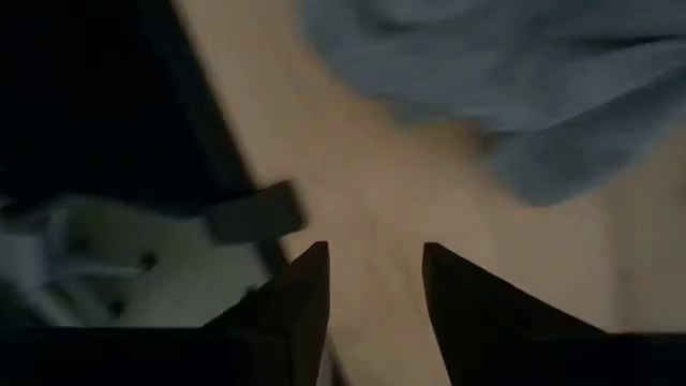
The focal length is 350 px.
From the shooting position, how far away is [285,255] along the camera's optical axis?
19.4cm

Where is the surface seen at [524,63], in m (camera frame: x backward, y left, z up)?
(-0.126, -0.066, 0.048)

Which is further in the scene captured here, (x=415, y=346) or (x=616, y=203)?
(x=415, y=346)

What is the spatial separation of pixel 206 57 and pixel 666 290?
22.4 cm

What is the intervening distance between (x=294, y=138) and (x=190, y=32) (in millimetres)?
66

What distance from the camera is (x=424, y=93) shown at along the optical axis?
139 mm

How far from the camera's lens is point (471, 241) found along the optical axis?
161 mm

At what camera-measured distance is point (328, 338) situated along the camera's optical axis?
8.36 inches

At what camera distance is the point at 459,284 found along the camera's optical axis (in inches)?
3.04

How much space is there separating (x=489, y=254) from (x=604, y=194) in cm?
5.1

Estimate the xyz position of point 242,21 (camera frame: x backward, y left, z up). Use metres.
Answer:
(-0.147, 0.043, 0.074)

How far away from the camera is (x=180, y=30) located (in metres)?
0.16

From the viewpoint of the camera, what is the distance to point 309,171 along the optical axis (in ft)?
0.55

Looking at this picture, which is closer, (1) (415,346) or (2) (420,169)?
(2) (420,169)

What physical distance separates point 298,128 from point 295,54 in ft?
0.10

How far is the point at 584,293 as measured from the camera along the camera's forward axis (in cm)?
15.6

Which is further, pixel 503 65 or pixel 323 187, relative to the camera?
pixel 323 187
